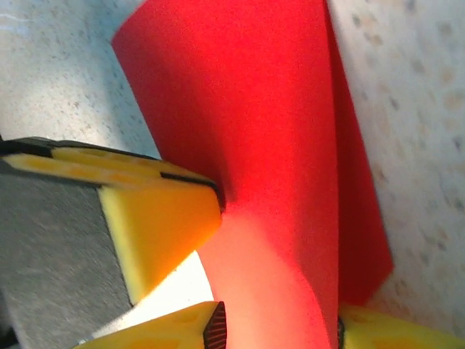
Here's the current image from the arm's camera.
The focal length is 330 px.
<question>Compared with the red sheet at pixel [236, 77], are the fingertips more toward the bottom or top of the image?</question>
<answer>Bottom</answer>
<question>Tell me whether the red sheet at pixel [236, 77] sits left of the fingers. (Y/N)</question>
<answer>Y</answer>
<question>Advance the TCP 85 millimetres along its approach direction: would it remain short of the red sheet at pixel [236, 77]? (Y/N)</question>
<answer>N</answer>
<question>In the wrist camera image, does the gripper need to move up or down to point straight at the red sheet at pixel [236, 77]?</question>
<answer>Up</answer>
